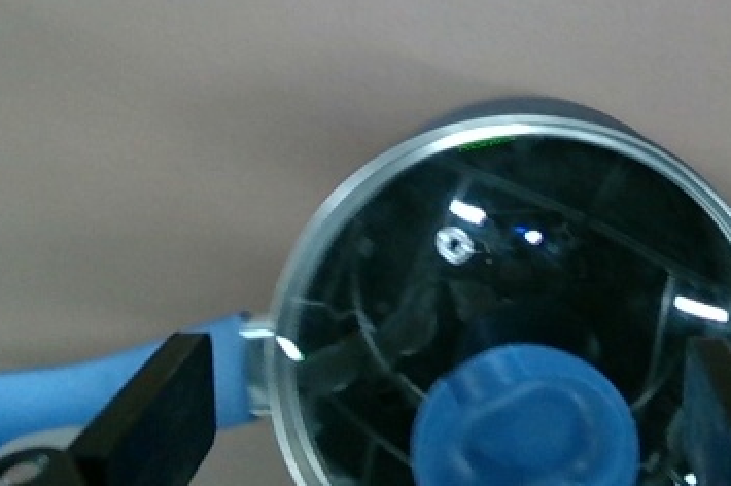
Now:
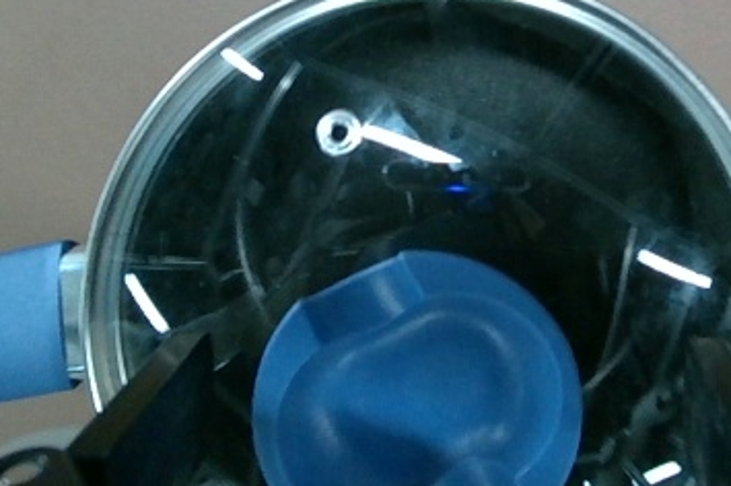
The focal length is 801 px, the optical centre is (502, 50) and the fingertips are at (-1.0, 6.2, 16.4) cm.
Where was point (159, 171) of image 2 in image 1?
[317, 269]
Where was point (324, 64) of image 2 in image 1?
[433, 174]
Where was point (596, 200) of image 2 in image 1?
[638, 253]
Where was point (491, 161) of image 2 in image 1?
[560, 231]
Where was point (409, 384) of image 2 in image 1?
[518, 433]
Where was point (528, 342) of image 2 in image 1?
[599, 402]
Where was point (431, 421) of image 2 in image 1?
[533, 457]
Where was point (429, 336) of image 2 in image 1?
[531, 398]
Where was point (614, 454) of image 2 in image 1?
[659, 464]
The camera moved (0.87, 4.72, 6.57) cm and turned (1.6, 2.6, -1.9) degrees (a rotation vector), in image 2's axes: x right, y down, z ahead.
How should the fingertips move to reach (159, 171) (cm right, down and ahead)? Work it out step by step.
Same point in image 1: (317, 269)
Lens distortion: small
Without the rotation = (317, 269) rotated by (-1.6, -2.6, 1.9) degrees = (269, 289)
Parallax in y = 289 − 171 = 118 px
Pixels from centre = 289 − 50 = 239 px
Depth = (focal length × move down − pixels from centre × move ahead) ÷ parallax = (801 × 4.72 − 239 × 6.57) ÷ 118 = (3780.72 − 1570.23) ÷ 118 = 2210.49 ÷ 118 = 18.7 cm
Right of the camera = (x − centre x) × depth ÷ focal length = (159 − 502) × 18.7 ÷ 801 = -8.0 cm
Down from the camera = (y − centre y) × depth ÷ focal length = (171 − 50) × 18.7 ÷ 801 = 2.8 cm
Offset = (right, down, depth) − fingertips = (-8.0, 2.8, 18.7) − (-1.0, 6.2, 16.4) = (-7.0, -3.4, 2.3) cm
Would the fingertips close on that exact spot? no
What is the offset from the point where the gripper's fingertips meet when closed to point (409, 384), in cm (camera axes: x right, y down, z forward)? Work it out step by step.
Same point in image 1: (518, 433)
Lens distortion: small
Without the rotation = (518, 433) rotated by (-1.6, -2.6, 1.9) degrees = (468, 461)
Parallax in y = 461 − 384 = 77 px
Pixels from centre = 461 − 50 = 411 px
Depth = (focal length × move down − pixels from centre × move ahead) ÷ parallax = (801 × 4.72 − 411 × 6.57) ÷ 77 = (3780.72 − 2700.27) ÷ 77 = 1080.45 ÷ 77 = 14.0 cm
Right of the camera = (x − centre x) × depth ÷ focal length = (409 − 502) × 14.0 ÷ 801 = -1.6 cm
Down from the camera = (y − centre y) × depth ÷ focal length = (384 − 50) × 14.0 ÷ 801 = 5.8 cm
Offset = (right, down, depth) − fingertips = (-1.6, 5.8, 14.0) − (-1.0, 6.2, 16.4) = (-0.6, -0.4, -2.4) cm
Would the fingertips close on that exact spot? yes
